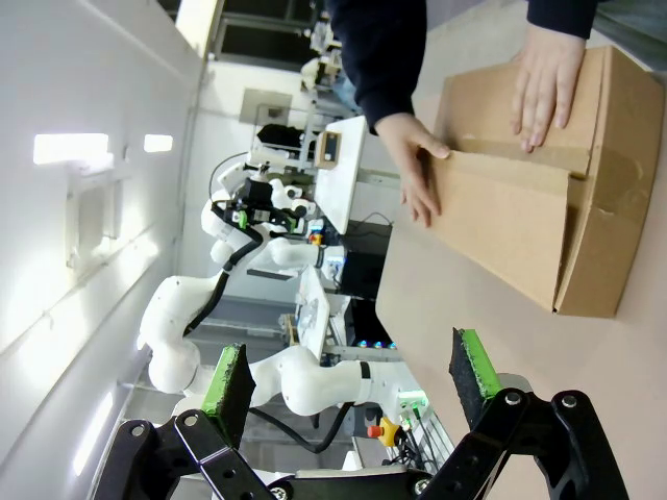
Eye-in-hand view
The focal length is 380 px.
So how far away from us is pixel x=82, y=416 in this picture? (in feet) 8.4ft
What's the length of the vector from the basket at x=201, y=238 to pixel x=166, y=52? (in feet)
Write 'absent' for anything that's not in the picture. absent
At which pixel can you see any box, and how far away, in feet? Write 'absent' for anything that's not in the picture. x=542, y=220, 1.0ft
How far away does pixel x=213, y=145 sit from the point where this was shot? (in feet) 19.7ft
